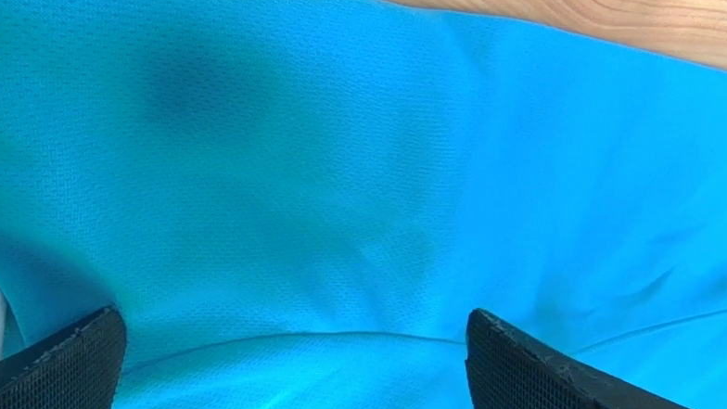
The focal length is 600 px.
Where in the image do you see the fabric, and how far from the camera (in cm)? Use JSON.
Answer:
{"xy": [277, 185], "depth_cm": 15.7}

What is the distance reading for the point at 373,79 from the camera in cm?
16.1

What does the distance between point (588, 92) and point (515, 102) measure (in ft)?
0.11

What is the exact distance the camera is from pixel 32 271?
126 millimetres

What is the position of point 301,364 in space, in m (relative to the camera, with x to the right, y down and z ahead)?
(-0.019, 0.049, 0.182)

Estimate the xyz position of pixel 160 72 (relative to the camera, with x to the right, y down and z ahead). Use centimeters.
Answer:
(-4.4, -2.9, 12.9)

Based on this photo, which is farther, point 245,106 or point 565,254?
point 565,254

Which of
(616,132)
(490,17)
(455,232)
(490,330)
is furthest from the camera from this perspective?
(616,132)

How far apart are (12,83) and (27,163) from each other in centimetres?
1.7

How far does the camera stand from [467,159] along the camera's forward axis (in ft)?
0.63

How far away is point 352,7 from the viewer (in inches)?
5.96

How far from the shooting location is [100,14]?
0.383 ft

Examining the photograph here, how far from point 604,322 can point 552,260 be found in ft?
0.18

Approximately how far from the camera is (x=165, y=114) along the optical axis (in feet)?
0.44

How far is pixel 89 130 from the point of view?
0.409 ft

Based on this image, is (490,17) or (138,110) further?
(490,17)

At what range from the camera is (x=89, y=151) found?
126 mm
